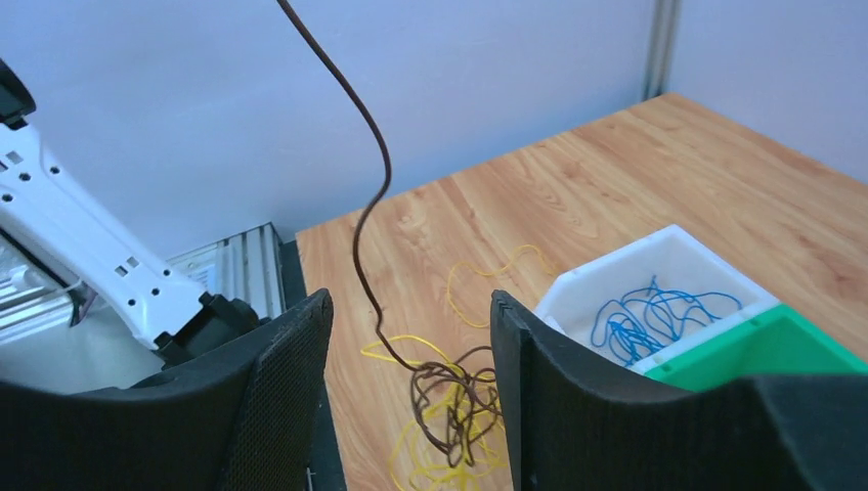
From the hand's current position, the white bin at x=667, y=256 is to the right.
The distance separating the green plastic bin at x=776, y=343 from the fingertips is fifteen inches.
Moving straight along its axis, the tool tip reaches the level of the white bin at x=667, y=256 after eight inches.
